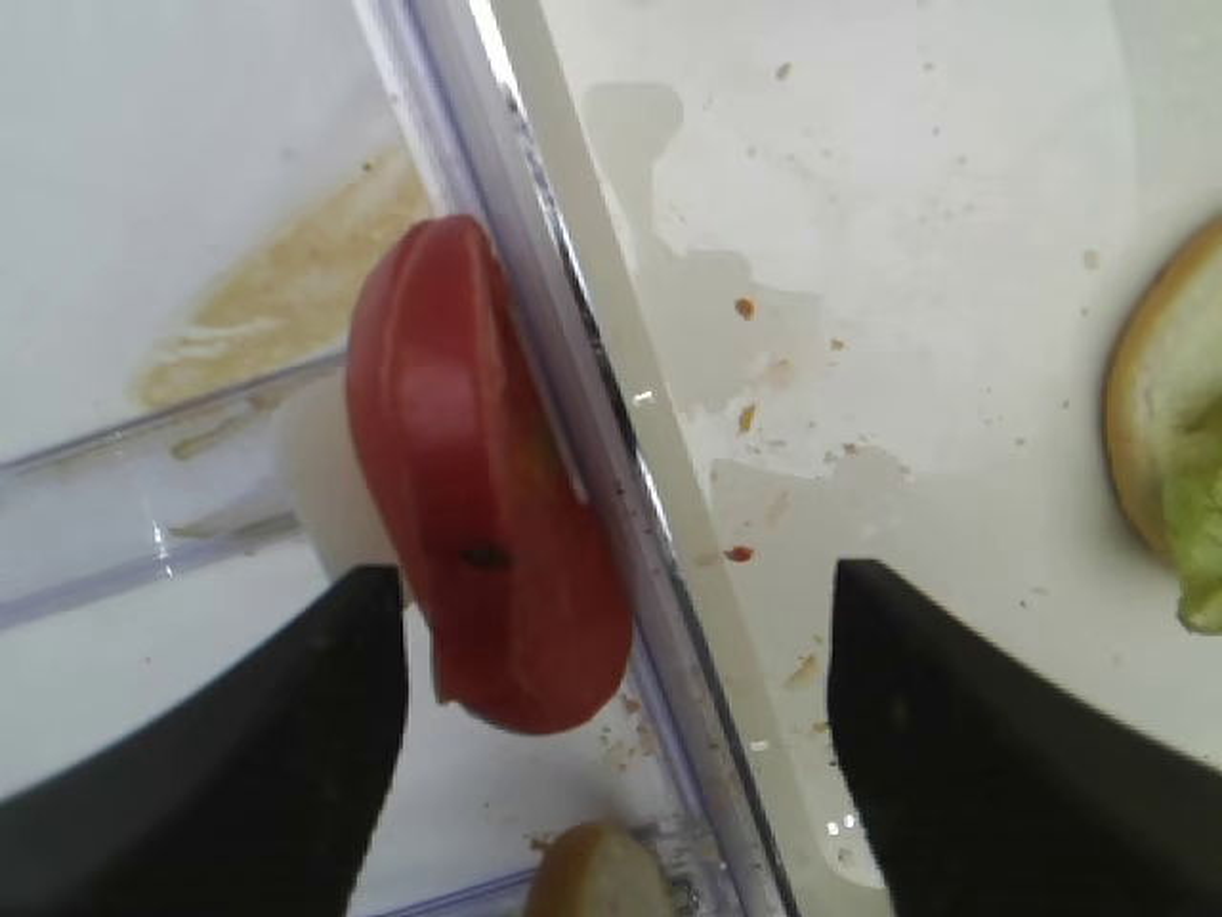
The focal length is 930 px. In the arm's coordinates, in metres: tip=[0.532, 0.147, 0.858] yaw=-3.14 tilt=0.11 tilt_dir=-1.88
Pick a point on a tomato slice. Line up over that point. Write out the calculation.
Tomato slice: at (506, 562)
Spot straight below the gripper: (601, 454)
Gap right in the image ~ -0.015 m
Gap up in the image ~ 0.001 m
Image right, in the arm's axes = (cos(yaw), sin(yaw)) = (cos(-3.14), sin(-3.14)) = (-1.000, -0.002)
Image up, in the arm's axes = (-sin(yaw), cos(yaw)) = (0.002, -1.000)
Move = gap right * image right + gap up * image up = -0.015 * (-1.000, -0.002) + 0.001 * (0.002, -1.000) = (0.015, -0.001) m
Goal = tip + move = (0.532, 0.147) + (0.015, -0.001) = (0.547, 0.146) m
Length of the move = sqrt(0.015**2 + (-0.001)**2) = 0.015 m
Lined up before the move (within 0.02 m)? 0.015 < 0.02, so yes
